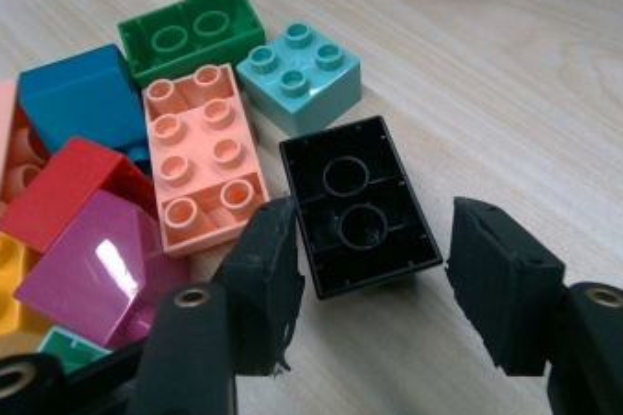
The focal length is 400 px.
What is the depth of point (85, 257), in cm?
9.4
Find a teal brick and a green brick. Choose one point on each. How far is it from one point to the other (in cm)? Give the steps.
Teal brick: at (298, 63), depth: about 13.9 cm
Green brick: at (193, 32), depth: about 15.5 cm
Offset across the image: about 4.6 cm
Depth offset = 15.5 - 13.9 = 1.6 cm
Straight-line distance = sqrt(offset across the image^2 + depth offset^2) = sqrt(4.6^2 + 1.6^2) = 4.9 cm
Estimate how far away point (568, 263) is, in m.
0.12
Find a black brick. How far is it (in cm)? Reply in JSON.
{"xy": [362, 206], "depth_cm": 9.3}
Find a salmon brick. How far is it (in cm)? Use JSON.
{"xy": [201, 155], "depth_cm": 12.2}
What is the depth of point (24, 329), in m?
0.10
